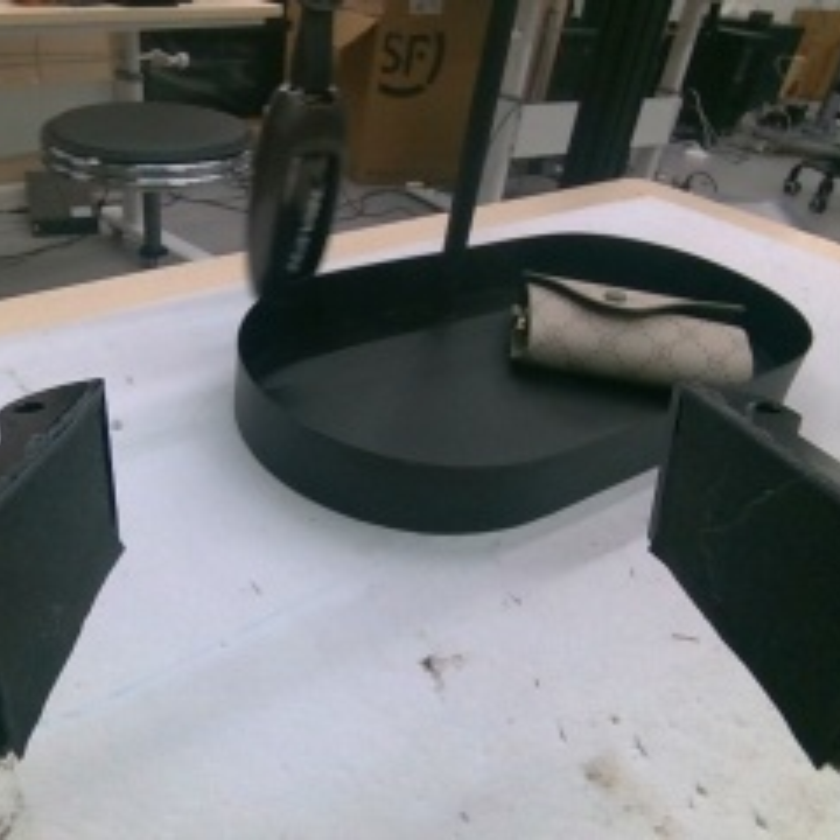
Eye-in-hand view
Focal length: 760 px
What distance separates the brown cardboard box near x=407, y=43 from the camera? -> 250.5 centimeters
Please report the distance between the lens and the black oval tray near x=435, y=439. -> 31.2 centimeters
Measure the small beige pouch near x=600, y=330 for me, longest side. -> 10.5 centimeters
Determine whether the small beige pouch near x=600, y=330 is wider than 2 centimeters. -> Yes
